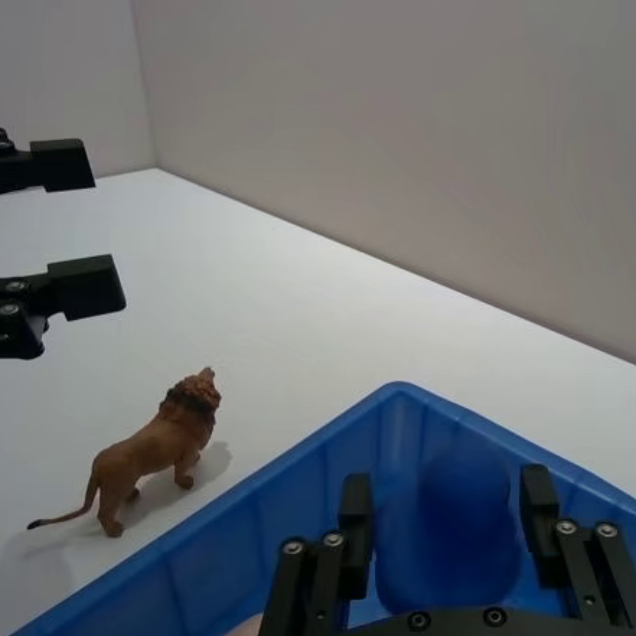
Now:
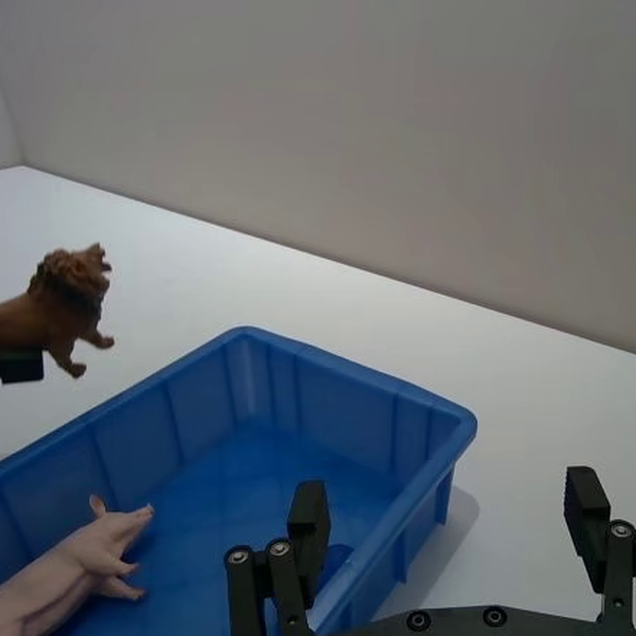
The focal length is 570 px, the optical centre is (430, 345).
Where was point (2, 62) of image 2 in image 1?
[148, 68]
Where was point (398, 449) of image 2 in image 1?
hidden
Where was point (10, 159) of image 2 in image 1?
[146, 161]
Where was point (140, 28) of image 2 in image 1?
[287, 41]
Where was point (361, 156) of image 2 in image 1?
[507, 187]
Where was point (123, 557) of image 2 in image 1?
hidden
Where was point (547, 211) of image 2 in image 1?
out of view
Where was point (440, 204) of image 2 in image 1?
[590, 246]
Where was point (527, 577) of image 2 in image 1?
out of view
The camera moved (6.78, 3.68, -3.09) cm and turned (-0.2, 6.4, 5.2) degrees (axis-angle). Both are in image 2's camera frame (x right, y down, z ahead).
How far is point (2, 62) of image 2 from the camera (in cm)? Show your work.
Same point in image 1: (148, 68)
Lens distortion: small
Without the rotation = (148, 68) rotated by (0.2, -6.4, -5.2) degrees = (37, 78)
Disparity in x = 37 − 2 = 35 px
Pixels from centre = 37 − 430 = -393 px
Depth = (focal length × move right − pixels from centre × move ahead) / disparity = (570 × 6.78 − (-393) × (-3.09)) / 35 = (3864.6 − 1214.37) / 35 = 2650.23 / 35 = 75.7 cm
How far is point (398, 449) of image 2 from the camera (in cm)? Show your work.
Same point in image 1: hidden, so can't triangulate
Depth by eye ≈ 35.1 cm
